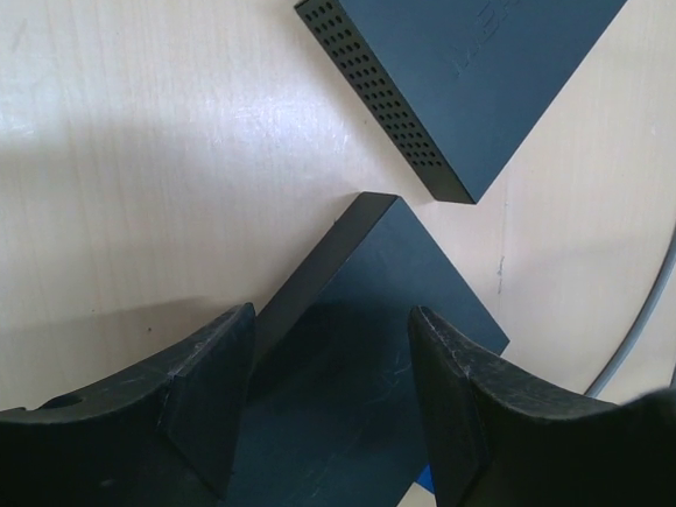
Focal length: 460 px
### how far the point at (648,437) from the point at (485,316)
Give it in cm.
16.4 centimeters

### What depth would a depth sensor at the camera report for the point at (224,379) in cm?
11.4 centimeters

### Depth of the point at (231,240) from the viewer in cm?
16.1 centimeters

